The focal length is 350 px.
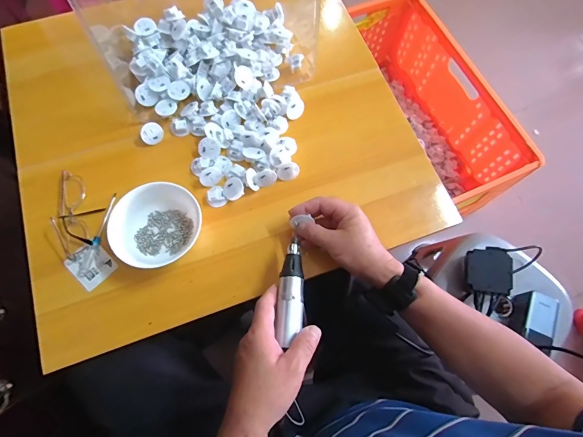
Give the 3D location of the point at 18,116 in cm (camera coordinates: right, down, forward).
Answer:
(-42.1, -15.8, 54.0)

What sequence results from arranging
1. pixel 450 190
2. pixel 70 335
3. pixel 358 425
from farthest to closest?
pixel 450 190 → pixel 70 335 → pixel 358 425

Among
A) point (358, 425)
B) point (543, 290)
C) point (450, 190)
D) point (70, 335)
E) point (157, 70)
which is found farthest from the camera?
point (450, 190)

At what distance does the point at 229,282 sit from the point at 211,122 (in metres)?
0.239

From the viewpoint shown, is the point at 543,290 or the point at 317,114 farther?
the point at 543,290

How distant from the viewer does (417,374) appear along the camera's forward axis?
0.479 metres

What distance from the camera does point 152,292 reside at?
46.4 cm

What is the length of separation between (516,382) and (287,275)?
264mm

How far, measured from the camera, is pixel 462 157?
3.314 ft

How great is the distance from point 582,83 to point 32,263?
5.841ft

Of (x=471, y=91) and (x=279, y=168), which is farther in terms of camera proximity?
(x=471, y=91)

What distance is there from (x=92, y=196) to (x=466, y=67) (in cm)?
88.1

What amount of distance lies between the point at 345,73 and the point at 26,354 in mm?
646

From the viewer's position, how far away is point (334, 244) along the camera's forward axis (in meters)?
0.421

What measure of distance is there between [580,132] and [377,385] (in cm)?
139.6

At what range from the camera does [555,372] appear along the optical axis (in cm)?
36.1

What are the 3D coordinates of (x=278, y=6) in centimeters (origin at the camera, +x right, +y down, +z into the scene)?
(-2.2, -35.8, 59.1)

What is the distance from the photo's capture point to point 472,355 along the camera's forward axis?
15.08 inches

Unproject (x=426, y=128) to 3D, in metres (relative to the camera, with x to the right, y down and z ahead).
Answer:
(0.402, -0.268, 1.045)

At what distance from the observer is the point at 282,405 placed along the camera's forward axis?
0.328m

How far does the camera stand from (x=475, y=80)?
864mm

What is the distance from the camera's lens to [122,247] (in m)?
0.442
